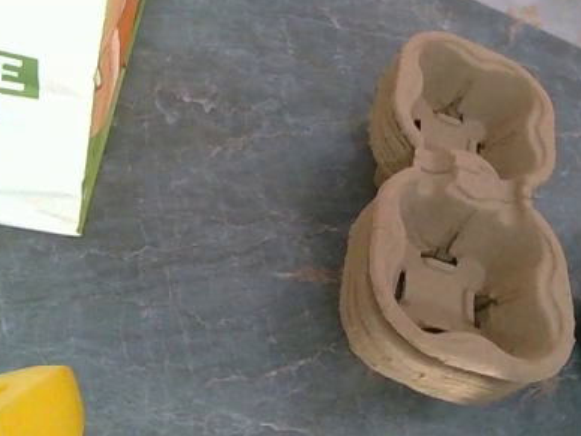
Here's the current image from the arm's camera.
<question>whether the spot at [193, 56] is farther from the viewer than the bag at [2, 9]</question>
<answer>Yes.</answer>
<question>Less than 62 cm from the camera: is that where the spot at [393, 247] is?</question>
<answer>Yes.</answer>
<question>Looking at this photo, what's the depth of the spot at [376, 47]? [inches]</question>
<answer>17.5 in.</answer>
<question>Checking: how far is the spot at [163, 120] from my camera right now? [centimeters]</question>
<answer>35.4 cm.</answer>
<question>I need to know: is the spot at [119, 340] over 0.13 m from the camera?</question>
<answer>Yes.</answer>
